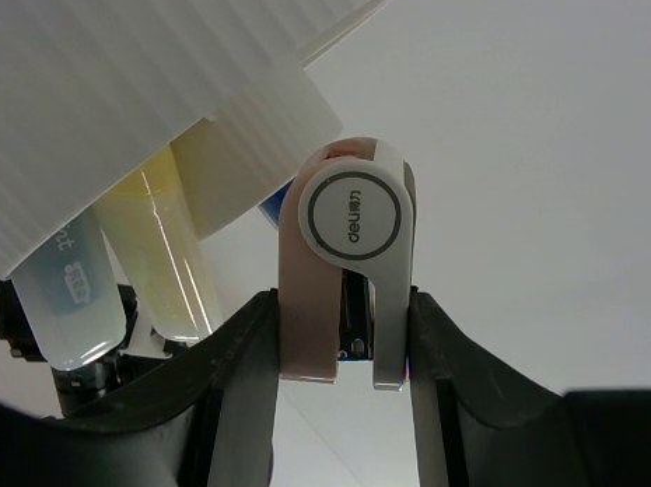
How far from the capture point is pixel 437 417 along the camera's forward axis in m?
0.079

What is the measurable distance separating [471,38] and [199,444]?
62.2 centimetres

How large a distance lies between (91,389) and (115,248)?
17.72 inches

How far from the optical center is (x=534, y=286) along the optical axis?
777 millimetres

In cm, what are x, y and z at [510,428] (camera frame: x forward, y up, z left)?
(4.3, -1.5, -1.5)

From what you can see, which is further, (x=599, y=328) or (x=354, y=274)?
(x=599, y=328)

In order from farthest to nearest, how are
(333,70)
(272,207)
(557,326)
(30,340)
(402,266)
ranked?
(557,326) → (333,70) → (30,340) → (272,207) → (402,266)

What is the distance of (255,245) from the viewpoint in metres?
1.032

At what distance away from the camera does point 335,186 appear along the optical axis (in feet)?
0.404

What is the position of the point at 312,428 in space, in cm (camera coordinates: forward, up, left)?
(113.0, -37.7, 2.4)

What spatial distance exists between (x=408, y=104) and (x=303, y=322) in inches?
23.86

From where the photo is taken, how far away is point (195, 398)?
0.252ft

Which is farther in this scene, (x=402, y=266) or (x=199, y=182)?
(x=199, y=182)

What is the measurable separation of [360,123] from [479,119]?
6.65 inches

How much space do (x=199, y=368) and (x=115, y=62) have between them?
0.188ft

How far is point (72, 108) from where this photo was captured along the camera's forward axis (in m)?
0.104

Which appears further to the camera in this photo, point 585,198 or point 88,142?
point 585,198

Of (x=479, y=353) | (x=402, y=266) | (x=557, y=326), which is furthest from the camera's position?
(x=557, y=326)

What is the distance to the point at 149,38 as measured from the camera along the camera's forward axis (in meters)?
0.102

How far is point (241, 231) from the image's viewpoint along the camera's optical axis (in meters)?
1.028

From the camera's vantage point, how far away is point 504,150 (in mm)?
672

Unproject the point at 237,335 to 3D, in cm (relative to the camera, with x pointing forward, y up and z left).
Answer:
(10.8, -1.8, 1.7)

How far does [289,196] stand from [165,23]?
0.147ft
